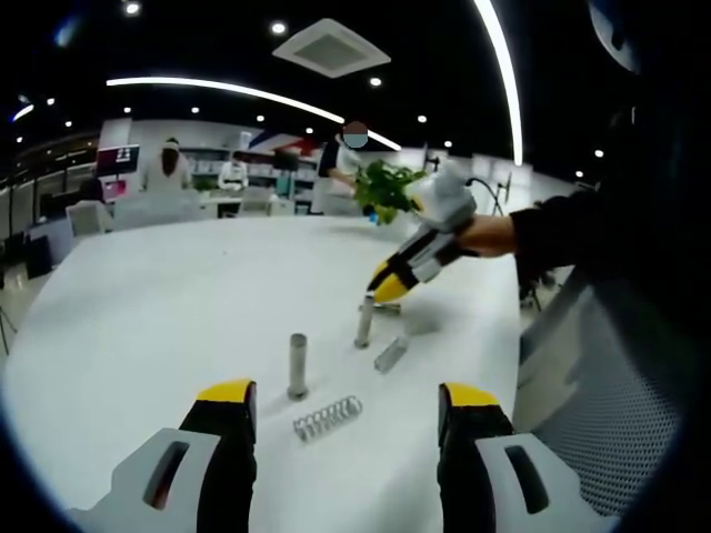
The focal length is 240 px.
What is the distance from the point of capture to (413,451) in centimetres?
13.0

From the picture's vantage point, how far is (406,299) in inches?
15.55

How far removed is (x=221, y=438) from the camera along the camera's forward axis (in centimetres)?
5.7

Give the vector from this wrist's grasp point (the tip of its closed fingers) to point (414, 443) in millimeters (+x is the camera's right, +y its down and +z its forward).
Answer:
(41, 65, 21)

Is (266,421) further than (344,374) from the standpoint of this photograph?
No

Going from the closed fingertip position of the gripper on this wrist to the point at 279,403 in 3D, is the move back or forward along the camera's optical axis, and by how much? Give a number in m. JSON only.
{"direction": "forward", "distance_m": 0.043}

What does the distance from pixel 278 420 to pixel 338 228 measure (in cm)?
98.2

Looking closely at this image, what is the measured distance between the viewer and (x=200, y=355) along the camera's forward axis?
0.184 m

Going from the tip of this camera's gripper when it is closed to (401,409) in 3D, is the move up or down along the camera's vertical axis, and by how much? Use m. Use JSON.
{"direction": "down", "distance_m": 0.053}

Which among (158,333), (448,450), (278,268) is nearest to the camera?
(448,450)

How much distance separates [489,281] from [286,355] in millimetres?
581

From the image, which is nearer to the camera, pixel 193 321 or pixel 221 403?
pixel 221 403

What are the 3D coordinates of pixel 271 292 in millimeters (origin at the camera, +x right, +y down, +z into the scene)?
(-127, 27, 346)

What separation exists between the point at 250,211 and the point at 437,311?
2830mm

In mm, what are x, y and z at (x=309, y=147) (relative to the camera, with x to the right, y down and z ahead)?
(-954, -2718, 4429)

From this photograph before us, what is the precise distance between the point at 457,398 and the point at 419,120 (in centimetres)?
458.3

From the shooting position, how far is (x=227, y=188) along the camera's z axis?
2.879 meters

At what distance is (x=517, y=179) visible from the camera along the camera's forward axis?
3157mm

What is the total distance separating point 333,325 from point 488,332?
23.2 cm

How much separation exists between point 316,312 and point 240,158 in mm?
4576

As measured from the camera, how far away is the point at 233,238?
65.8 centimetres

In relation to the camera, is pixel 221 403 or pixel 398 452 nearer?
pixel 221 403

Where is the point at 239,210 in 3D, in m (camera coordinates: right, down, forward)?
(-1.404, -0.789, 2.567)

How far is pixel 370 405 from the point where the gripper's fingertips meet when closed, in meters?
0.075

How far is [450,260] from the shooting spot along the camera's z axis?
10.83 inches

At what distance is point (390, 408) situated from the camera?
0.559 ft

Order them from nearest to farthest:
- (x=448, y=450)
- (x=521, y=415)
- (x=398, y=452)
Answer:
1. (x=448, y=450)
2. (x=398, y=452)
3. (x=521, y=415)
